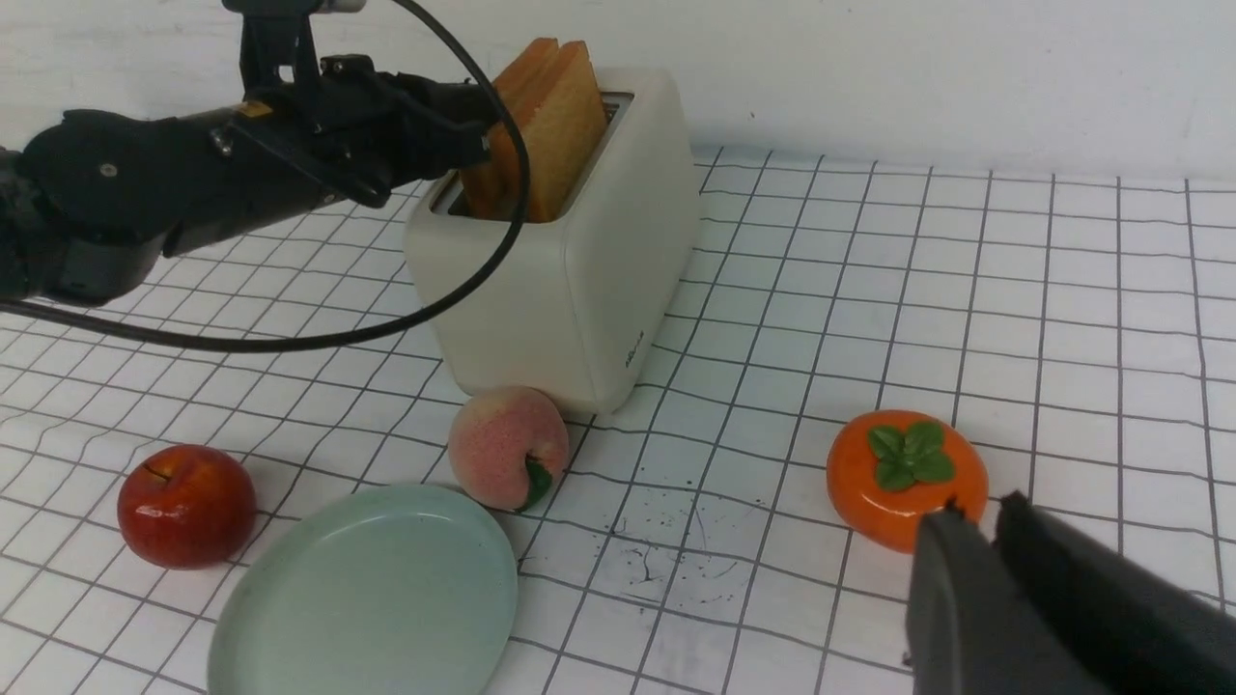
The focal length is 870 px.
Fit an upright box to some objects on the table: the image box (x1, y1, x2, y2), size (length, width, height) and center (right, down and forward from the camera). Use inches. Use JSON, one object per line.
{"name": "pink peach", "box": [447, 386, 569, 512], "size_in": [2.9, 2.1, 2.7], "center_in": [-2.6, 2.8, 22.2]}
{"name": "red apple", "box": [118, 445, 256, 570], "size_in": [2.6, 2.5, 2.7], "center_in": [-10.7, 4.4, 22.8]}

